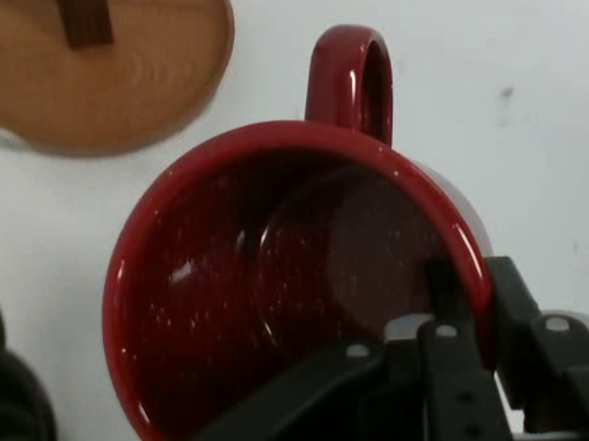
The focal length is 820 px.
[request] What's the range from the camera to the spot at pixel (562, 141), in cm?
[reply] Maybe 44.5 cm.
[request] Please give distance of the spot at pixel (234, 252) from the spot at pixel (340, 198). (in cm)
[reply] ~3.5 cm
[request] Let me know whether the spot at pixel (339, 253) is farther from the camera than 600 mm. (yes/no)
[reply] no
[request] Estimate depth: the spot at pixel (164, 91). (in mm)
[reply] 414 mm.
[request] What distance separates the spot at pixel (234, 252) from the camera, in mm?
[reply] Somewhere near 242 mm.
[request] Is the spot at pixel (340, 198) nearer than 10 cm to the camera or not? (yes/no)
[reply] no
